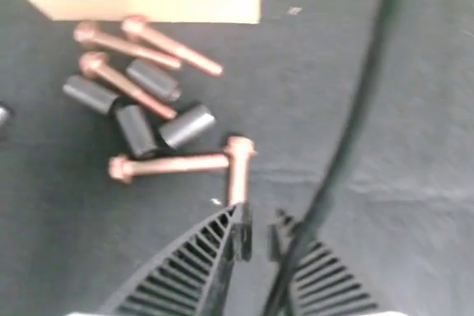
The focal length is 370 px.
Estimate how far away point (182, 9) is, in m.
0.245
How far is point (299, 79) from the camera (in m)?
0.256
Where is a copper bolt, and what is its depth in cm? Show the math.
Location: (136, 28)
Opposite edges: (124, 19), (204, 70)
Span in pixels = √((204 - 124)² + (70 - 19)²) = 95 px
Physical span ≈ 6.2 cm
Distance = focal length · physical span / span in pixels = 370 · 6.2 / 95 = 24.1 cm
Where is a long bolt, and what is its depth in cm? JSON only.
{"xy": [240, 147], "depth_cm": 24.2}
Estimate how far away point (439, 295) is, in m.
0.232
